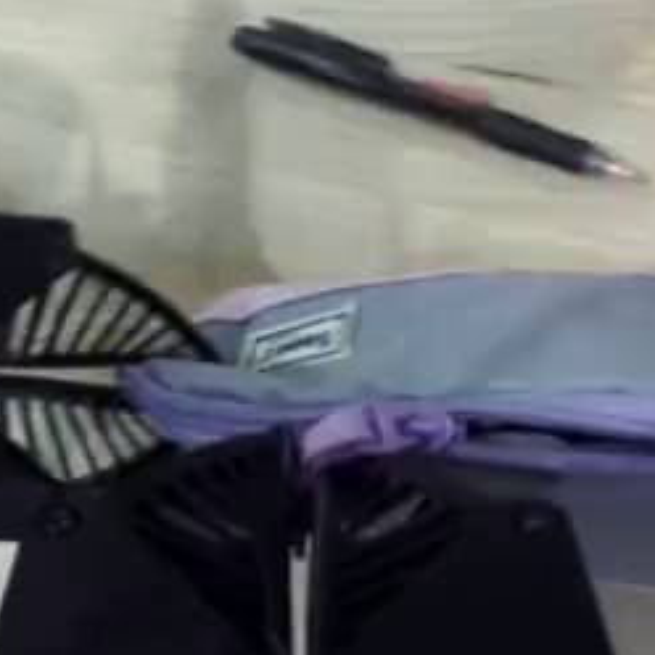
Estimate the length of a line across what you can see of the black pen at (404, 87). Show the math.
Physical size ≈ 14.1 cm
Endpoints: (238, 29), (642, 171)
Apparent size = √((642 − 238)² + (171 − 29)²) = 428 px
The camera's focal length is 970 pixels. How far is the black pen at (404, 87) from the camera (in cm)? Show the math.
Distance from the camera = focal length × physical size / apparent size = 970 × 14.1 / 428 = 32.0 cm
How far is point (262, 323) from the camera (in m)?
0.294
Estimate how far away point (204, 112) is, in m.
0.348
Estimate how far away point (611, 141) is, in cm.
29.4
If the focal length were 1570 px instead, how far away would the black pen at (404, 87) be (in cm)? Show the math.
Distance from the camera = focal length × physical size / apparent size = 1570 × 14.1 / 428 = 51.7 cm
